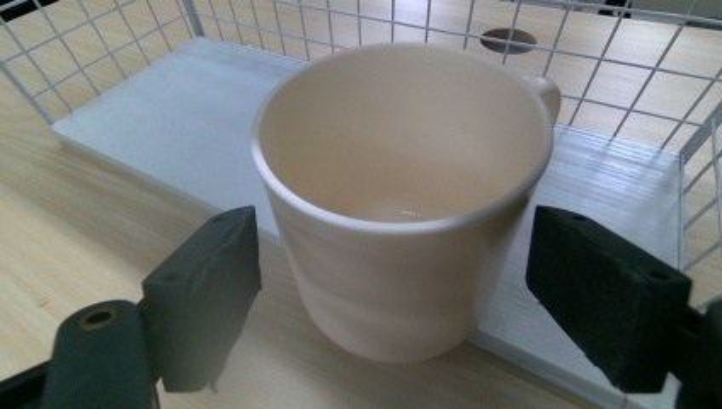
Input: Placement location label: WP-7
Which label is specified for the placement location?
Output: The specified placement location label is WP-7.
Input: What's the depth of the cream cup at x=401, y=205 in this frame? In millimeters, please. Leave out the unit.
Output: 180
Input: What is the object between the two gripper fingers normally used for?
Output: Holding drinks
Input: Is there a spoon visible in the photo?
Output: No, there is no spoon visible in the photo.
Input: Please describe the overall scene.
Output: A cream mug sits between two dark gripper fingers. Behind it are a flat, light grey board and a wire grid enclosure, all resting on a light wood-patterned surface.
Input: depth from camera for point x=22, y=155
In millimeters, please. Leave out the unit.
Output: 275
